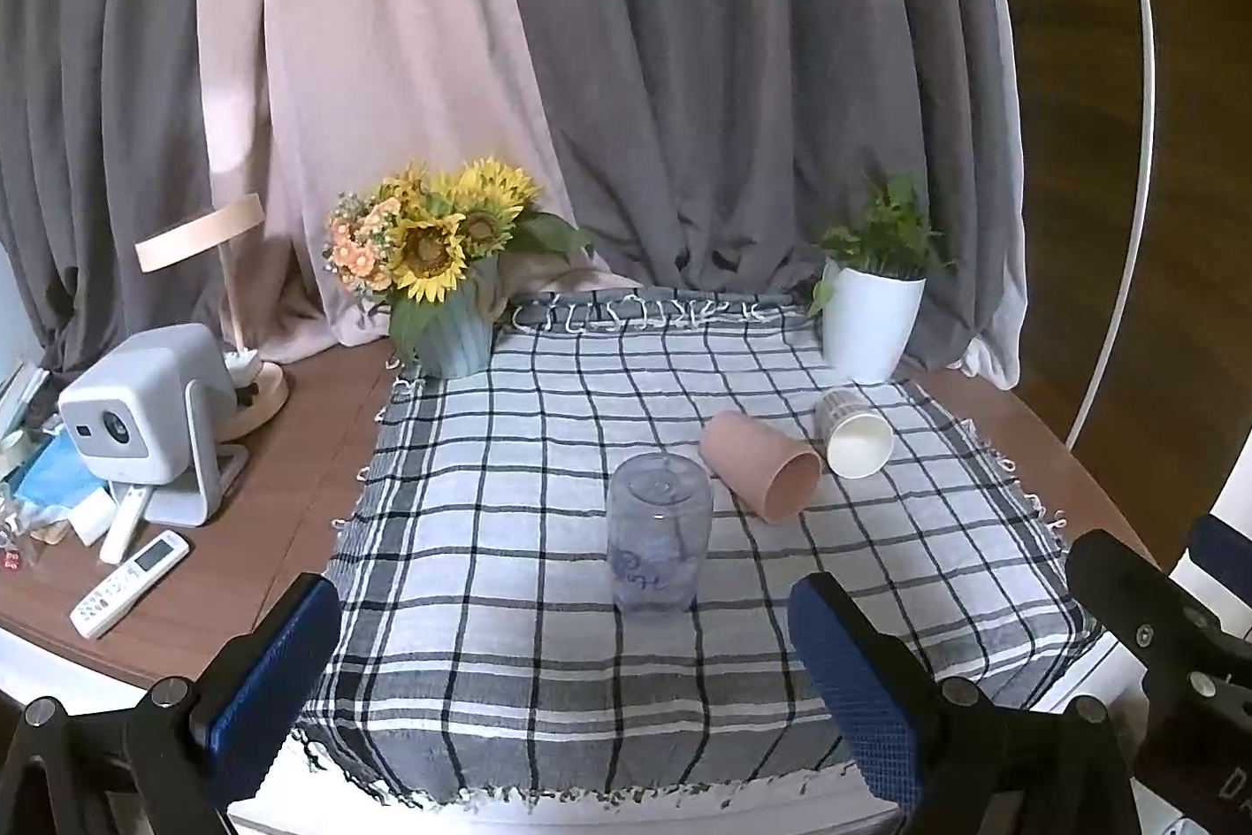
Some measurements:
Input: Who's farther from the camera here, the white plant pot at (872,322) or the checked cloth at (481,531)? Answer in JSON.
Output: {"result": "white plant pot"}
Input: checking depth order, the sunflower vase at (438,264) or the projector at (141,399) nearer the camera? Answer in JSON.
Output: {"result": "projector"}
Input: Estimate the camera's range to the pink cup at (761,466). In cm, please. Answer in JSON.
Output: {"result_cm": 43.8}
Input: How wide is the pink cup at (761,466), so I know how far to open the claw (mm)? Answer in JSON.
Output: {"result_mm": 70}
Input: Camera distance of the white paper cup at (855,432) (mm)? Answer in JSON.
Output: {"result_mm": 486}
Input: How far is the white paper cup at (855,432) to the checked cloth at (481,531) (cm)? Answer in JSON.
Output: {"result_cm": 37.4}
